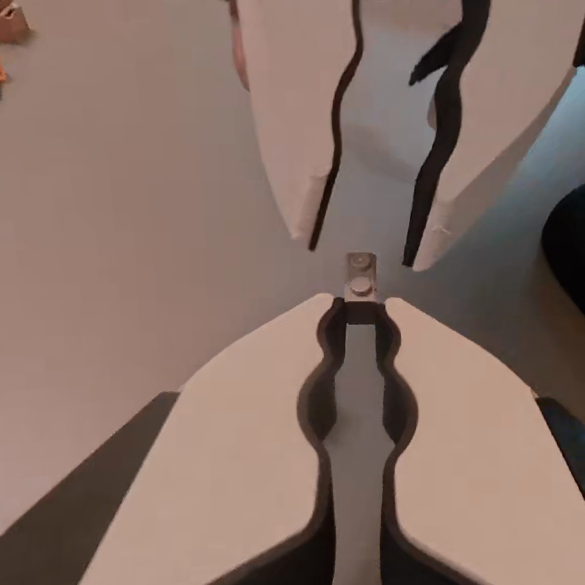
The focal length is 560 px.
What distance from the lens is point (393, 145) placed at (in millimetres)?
298

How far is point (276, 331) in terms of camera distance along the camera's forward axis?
0.112m

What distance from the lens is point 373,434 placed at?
19.5cm

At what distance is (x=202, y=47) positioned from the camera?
35.0cm

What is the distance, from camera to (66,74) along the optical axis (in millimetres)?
329

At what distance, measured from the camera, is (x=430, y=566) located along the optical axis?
6.3 centimetres

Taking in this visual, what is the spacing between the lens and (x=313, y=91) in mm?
119

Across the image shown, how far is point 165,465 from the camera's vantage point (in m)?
0.081

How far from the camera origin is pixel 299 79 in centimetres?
11.9
